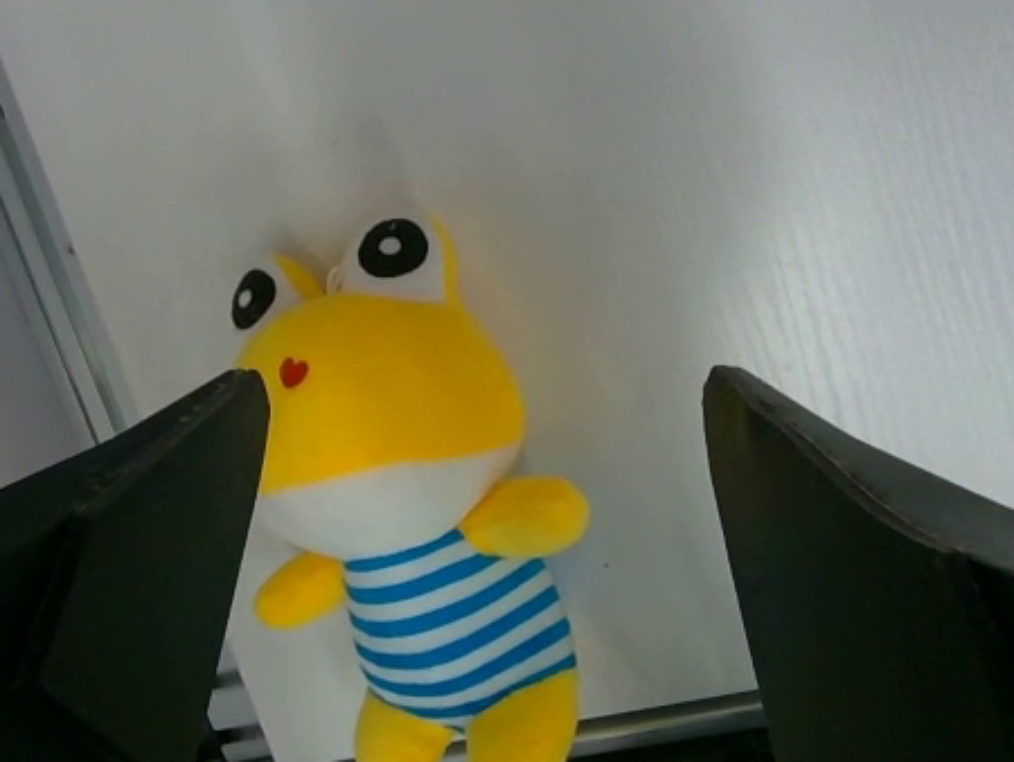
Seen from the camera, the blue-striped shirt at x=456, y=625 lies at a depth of 294mm.
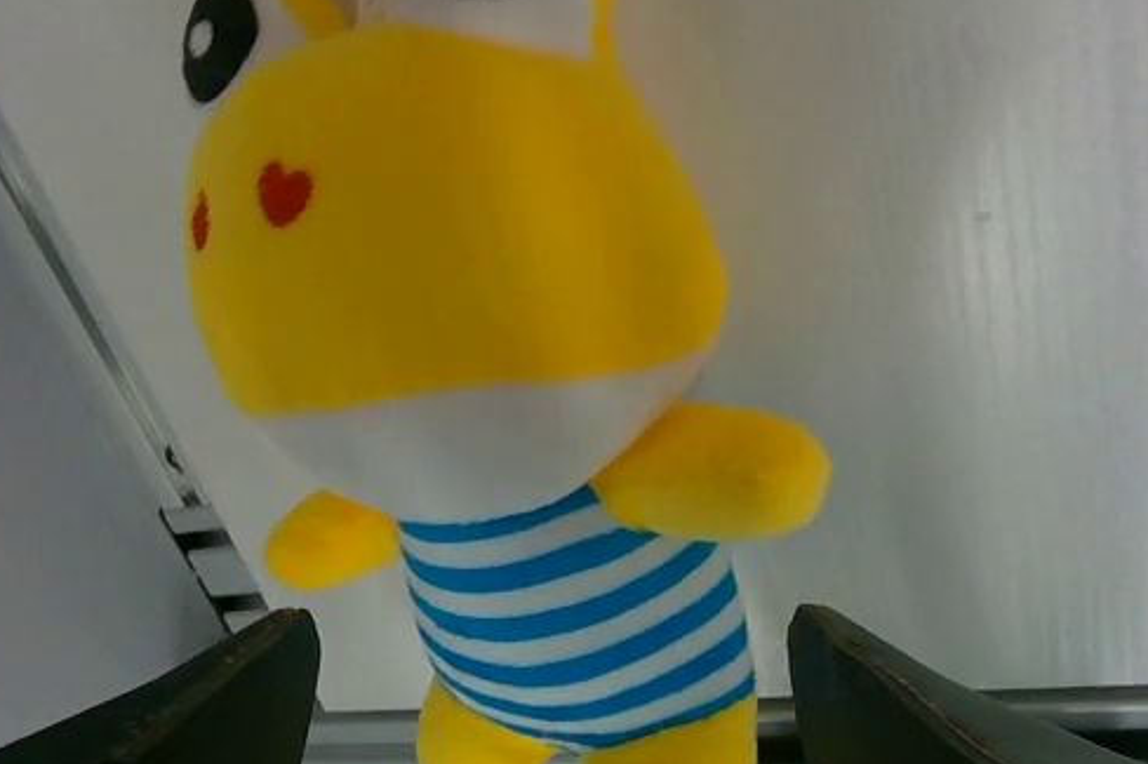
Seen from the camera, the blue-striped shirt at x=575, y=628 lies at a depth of 189mm.
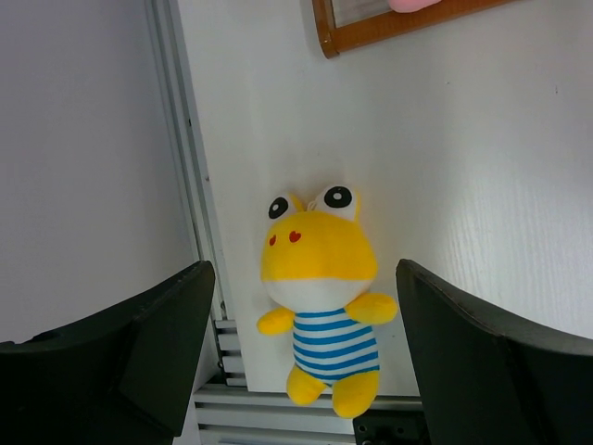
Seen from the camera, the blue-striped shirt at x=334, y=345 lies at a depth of 314mm.
